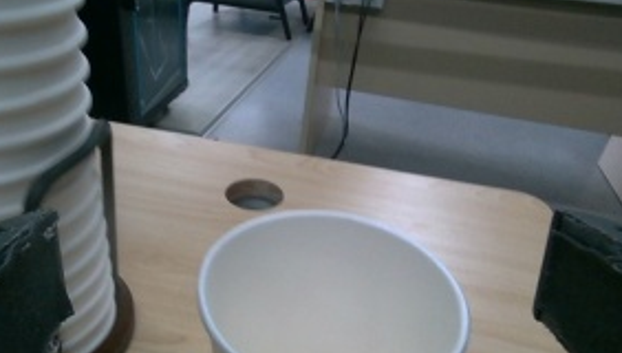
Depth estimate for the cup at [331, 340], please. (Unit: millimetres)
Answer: About 214 millimetres.
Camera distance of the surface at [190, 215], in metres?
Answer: I'd say 0.367 metres.
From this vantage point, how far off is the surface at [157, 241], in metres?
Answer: That's 0.336 metres.
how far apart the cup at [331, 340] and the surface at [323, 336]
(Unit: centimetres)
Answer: Just about 0.4 centimetres.
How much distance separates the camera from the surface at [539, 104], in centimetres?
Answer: 153.3 centimetres, roughly.
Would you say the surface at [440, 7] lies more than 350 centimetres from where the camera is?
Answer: no
